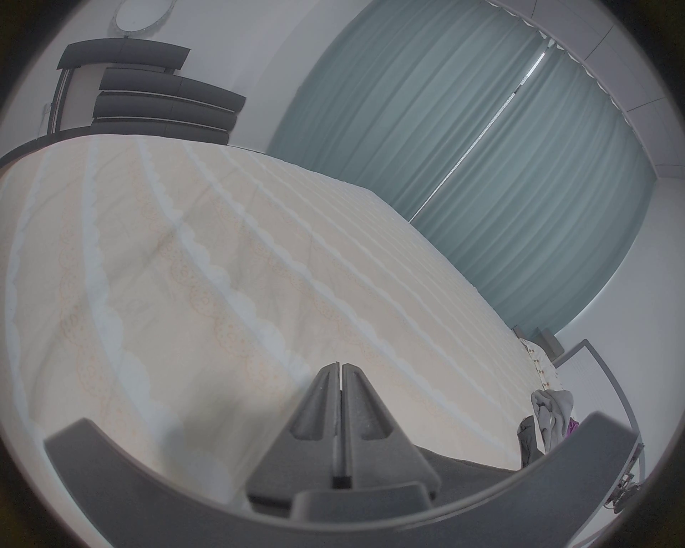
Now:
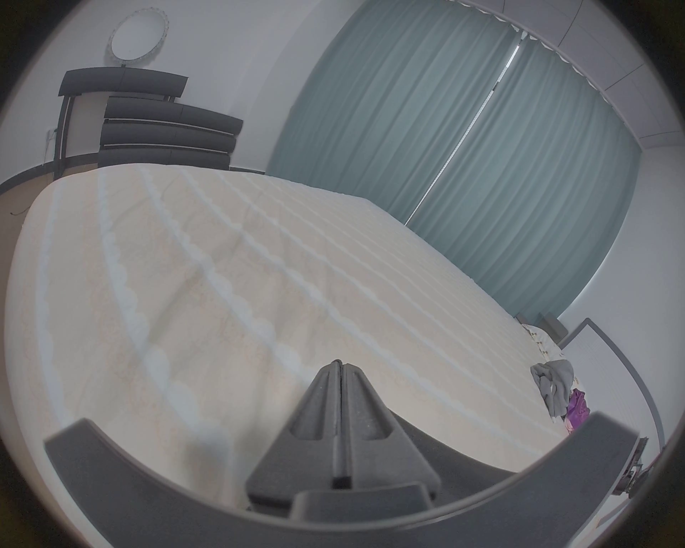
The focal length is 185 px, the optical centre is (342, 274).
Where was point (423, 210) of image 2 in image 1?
[429, 209]
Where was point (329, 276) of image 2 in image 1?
[303, 300]
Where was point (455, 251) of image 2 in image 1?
[458, 256]
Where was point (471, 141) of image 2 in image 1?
[487, 141]
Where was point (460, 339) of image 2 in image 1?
[471, 379]
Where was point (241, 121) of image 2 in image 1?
[243, 98]
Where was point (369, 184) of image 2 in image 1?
[374, 176]
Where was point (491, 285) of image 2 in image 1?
[492, 295]
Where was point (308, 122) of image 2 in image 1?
[315, 104]
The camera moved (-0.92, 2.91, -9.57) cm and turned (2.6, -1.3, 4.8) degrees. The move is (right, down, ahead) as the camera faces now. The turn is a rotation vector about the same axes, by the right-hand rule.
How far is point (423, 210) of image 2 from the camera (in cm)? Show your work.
Same point in image 1: (429, 209)
Lens distortion: too large to triangulate
Depth by eye ≈ 137.5 cm
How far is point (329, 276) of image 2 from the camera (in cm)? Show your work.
Same point in image 1: (303, 300)
Lens distortion: small
With the camera's turn undone = (303, 300) rotated by (-2.6, 1.3, -4.8) degrees = (310, 311)
Parallax in y = 311 − 276 = 35 px
Pixels from centre = 311 − 274 = 37 px
Depth = (focal length × move down − pixels from centre × move ahead) / parallax = (185 × 2.91 − 37 × (-9.57)) / 35 = (538.35 − (-354.09)) / 35 = 892.44 / 35 = 25.5 cm
